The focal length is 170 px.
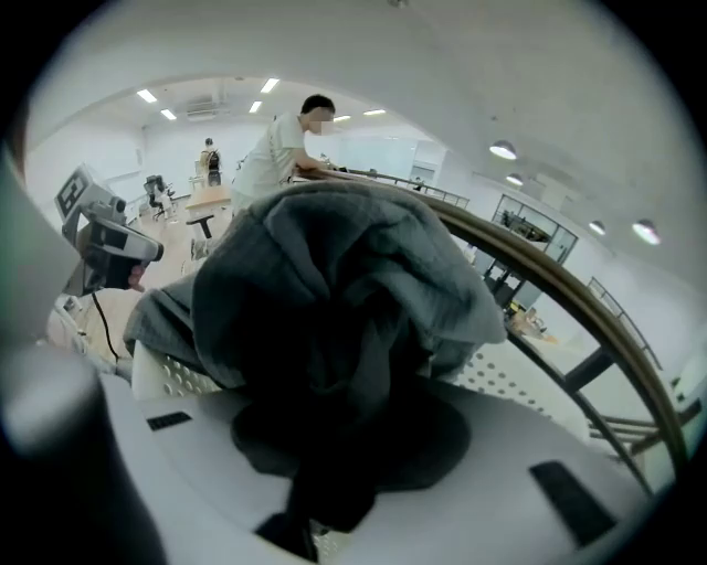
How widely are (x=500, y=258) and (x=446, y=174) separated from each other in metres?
5.519

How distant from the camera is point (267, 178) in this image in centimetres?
85.1

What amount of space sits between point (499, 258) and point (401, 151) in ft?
18.634

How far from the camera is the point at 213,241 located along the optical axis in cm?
98.5

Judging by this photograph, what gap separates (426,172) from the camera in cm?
419.5

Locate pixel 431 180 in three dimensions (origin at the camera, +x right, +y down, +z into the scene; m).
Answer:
(2.282, -3.153, 4.240)

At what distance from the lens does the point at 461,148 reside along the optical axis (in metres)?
3.295

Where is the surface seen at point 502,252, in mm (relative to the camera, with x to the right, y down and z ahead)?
(374, -86, 340)

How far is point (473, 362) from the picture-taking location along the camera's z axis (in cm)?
14.6

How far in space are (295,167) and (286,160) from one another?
0.104 meters

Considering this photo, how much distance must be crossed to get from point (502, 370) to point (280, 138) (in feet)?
4.211

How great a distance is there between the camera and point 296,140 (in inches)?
30.64

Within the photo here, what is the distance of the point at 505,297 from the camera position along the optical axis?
16.561 ft

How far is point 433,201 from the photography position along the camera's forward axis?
45.5 cm

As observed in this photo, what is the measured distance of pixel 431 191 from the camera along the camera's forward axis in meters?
4.326

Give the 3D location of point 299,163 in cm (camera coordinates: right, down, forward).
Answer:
(-33.9, -75.8, 87.3)
